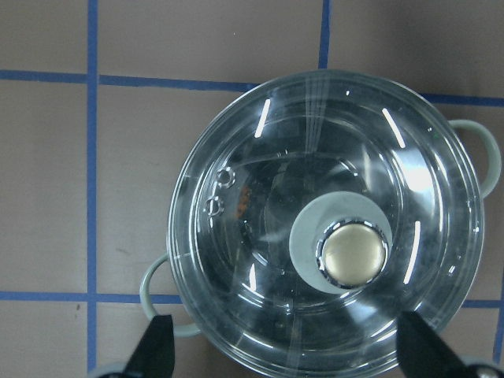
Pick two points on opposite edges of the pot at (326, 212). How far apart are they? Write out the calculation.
Real span ≈ 23.8 cm
Edge pixels: (179, 176), (474, 278)
Apparent span = √((474 − 179)² + (278 − 176)²) = 312 px
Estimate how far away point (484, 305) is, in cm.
43.4
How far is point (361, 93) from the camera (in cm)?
28.0
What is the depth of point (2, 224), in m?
0.394
